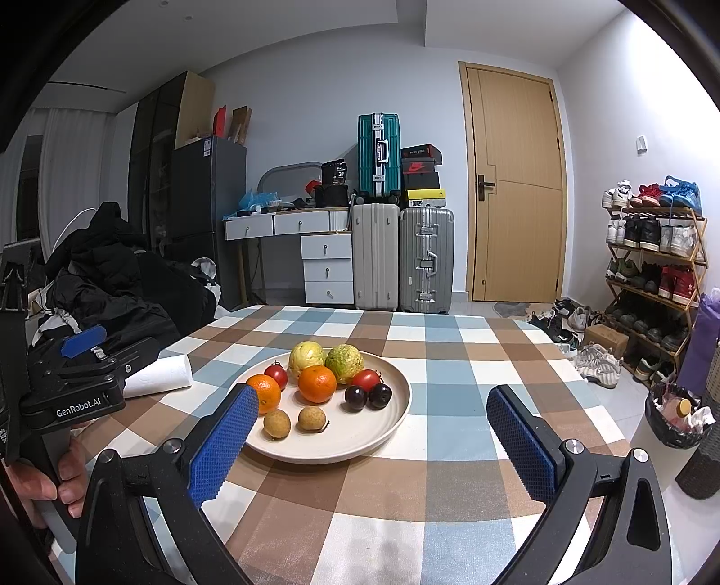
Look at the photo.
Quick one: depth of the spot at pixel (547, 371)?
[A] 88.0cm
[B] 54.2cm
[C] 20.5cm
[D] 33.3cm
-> D
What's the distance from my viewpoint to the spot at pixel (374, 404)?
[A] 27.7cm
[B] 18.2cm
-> A
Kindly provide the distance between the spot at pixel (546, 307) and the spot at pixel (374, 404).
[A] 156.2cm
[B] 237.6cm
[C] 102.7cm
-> B
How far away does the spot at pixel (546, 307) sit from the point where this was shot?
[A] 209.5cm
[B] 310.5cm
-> A
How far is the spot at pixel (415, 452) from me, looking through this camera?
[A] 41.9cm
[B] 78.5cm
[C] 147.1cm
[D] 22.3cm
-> D
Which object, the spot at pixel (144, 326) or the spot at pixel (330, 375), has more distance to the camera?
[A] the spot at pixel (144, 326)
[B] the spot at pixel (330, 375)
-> A
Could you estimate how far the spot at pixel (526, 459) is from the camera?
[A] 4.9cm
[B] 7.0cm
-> B
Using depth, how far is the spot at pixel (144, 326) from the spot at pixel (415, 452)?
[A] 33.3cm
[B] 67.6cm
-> B
